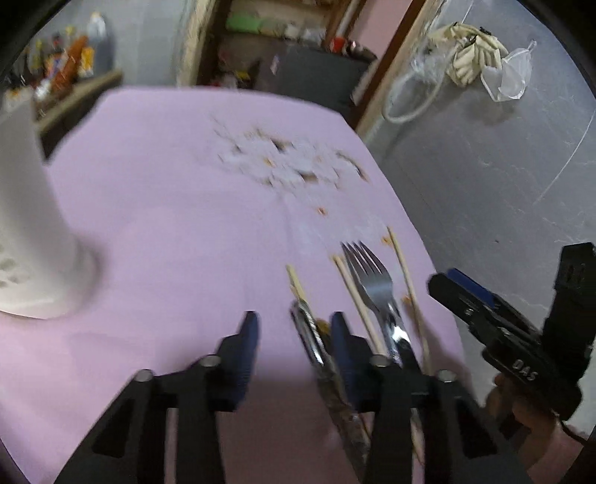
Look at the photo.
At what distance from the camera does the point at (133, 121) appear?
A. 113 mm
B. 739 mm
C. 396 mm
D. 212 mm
D
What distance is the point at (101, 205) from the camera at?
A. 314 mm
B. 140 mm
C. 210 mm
B
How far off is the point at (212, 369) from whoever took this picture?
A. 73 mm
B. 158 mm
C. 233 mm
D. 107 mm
A
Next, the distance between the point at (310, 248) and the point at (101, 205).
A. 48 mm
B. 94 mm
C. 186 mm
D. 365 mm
C
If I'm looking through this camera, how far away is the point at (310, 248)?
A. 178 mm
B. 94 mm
A
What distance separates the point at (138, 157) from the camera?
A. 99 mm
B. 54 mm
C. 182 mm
C
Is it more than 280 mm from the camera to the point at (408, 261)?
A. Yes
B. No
B
